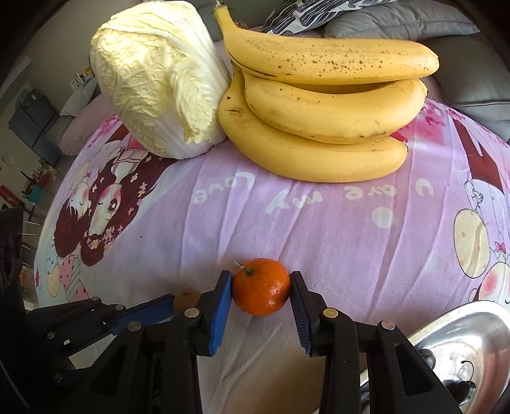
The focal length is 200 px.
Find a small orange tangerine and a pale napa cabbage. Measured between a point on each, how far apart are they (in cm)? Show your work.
Small orange tangerine: at (261, 286), depth ≈ 10.4 cm
Pale napa cabbage: at (159, 85), depth ≈ 9.2 cm
Offset across the image ≈ 14.3 cm
Depth offset = 10.4 - 9.2 = 1.2 cm
Total distance = √(offset across the image² + depth offset²) = √(14.3² + 1.2²) = 14.4 cm
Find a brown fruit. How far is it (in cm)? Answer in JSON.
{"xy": [186, 297], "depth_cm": 13.0}
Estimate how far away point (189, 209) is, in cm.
16.5
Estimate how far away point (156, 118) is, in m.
0.115
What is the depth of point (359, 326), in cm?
7.2
